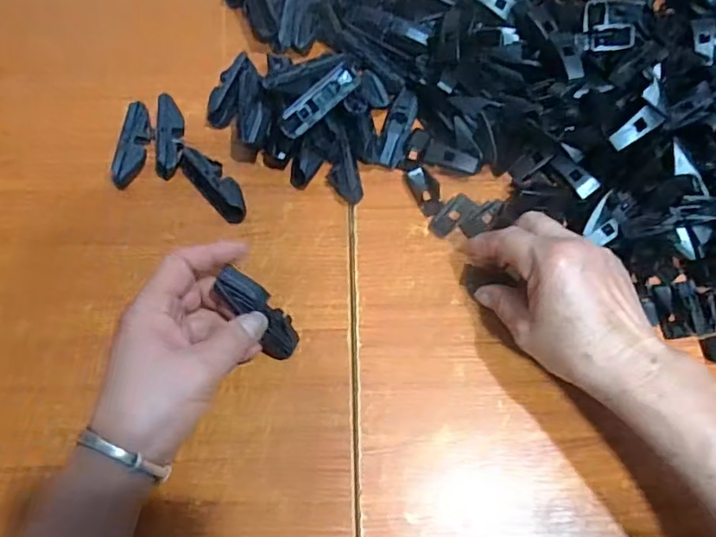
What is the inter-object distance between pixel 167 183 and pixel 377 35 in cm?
21.9

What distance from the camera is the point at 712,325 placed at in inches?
15.66

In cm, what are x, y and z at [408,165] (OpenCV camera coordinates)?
(4.2, -8.5, 45.1)

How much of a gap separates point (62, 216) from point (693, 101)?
0.494 m

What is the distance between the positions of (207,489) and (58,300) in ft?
0.575

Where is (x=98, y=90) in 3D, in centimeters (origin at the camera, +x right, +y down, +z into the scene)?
(-22.0, -15.2, 46.7)

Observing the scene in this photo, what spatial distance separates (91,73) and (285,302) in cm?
27.2

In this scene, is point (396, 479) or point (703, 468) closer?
point (703, 468)

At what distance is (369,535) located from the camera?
0.335 metres

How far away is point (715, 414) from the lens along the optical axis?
0.935 ft

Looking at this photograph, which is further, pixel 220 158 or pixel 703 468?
pixel 220 158

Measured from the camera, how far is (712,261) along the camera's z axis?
1.328ft

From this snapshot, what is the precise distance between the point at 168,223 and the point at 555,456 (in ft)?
1.061

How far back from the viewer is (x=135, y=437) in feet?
0.926

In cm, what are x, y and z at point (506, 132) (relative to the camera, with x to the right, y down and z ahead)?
(11.7, -10.7, 43.2)

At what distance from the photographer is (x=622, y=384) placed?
29.5 centimetres

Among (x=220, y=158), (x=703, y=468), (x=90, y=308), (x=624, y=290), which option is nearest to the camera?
(x=703, y=468)

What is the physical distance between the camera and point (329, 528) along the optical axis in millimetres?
337

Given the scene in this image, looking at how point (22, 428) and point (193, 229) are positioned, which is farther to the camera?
point (193, 229)

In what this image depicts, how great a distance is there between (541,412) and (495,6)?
0.323 m

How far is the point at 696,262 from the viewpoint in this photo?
0.411 m

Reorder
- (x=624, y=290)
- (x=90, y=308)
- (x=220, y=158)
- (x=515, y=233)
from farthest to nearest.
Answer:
1. (x=220, y=158)
2. (x=90, y=308)
3. (x=515, y=233)
4. (x=624, y=290)

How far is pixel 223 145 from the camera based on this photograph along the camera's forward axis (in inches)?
17.94
